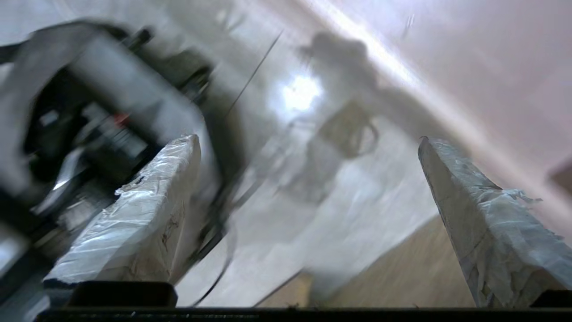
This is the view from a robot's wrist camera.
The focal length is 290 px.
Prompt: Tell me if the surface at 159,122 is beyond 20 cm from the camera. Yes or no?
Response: yes

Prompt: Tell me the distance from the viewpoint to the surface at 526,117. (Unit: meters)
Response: 0.347 m

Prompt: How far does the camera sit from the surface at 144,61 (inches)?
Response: 18.6 in

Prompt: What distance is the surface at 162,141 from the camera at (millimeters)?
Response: 512 mm

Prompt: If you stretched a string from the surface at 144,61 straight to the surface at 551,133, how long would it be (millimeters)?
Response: 589 mm

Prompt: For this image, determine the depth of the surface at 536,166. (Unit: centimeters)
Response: 36.5 cm

